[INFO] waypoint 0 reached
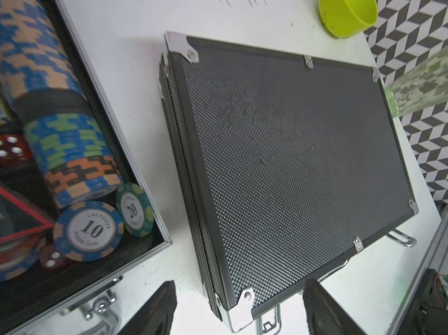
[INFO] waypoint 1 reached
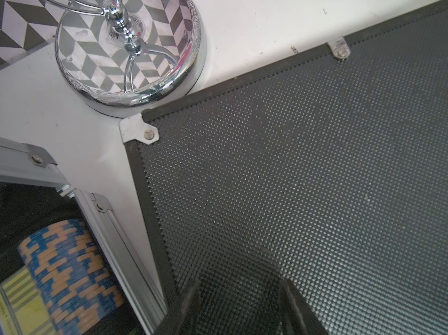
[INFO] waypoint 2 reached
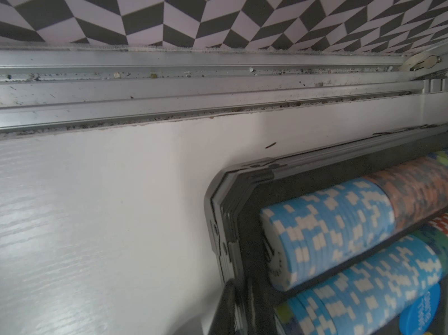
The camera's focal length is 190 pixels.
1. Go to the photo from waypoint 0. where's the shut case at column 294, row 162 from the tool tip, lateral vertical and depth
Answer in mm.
right by 67, up by 17, forward by 95
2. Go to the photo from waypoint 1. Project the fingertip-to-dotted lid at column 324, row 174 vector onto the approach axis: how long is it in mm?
34
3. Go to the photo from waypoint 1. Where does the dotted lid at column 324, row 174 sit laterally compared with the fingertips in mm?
right by 59
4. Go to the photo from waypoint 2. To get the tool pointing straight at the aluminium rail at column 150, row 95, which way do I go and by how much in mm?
left by 52, up by 72
